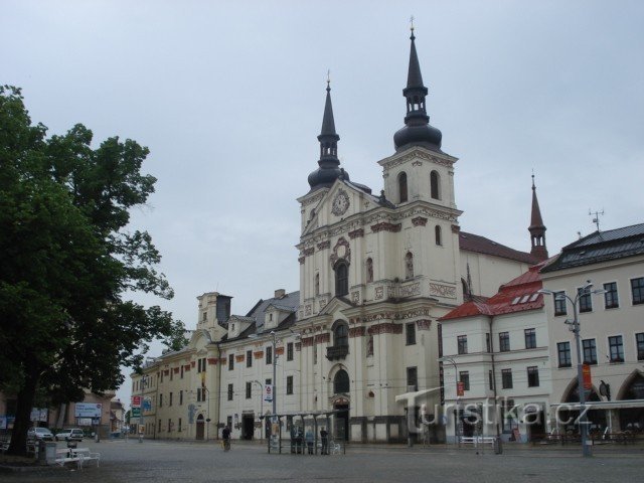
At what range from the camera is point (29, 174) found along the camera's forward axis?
28.1m

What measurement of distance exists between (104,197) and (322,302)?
128ft

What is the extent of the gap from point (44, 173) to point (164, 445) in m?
41.0

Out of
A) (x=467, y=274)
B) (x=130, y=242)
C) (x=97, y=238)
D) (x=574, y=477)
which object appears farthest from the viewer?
(x=467, y=274)

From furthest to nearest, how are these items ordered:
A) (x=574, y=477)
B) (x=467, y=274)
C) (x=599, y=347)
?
(x=467, y=274) → (x=599, y=347) → (x=574, y=477)

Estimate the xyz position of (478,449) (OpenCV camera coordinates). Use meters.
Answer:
(8.93, 11.85, 43.03)

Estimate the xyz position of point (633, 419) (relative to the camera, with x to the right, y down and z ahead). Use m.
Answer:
(18.57, 10.59, 44.97)

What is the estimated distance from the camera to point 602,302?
154 ft

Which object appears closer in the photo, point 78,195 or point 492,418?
point 78,195

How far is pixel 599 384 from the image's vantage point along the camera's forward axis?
1828 inches

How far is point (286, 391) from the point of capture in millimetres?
76250

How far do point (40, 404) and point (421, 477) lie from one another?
47.1 metres

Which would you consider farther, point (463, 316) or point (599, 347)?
point (463, 316)

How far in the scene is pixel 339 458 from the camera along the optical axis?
115 ft

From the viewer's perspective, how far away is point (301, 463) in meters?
30.9

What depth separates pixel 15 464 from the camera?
26625mm

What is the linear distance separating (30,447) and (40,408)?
29.0m

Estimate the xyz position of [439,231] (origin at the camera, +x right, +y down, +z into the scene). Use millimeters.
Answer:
(10335, -843, 66500)

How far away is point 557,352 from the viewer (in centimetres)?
4912

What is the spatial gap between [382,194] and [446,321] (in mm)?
15396

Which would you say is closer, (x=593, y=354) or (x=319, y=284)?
(x=593, y=354)

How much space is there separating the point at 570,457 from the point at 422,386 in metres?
29.0

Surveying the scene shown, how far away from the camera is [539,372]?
5219cm
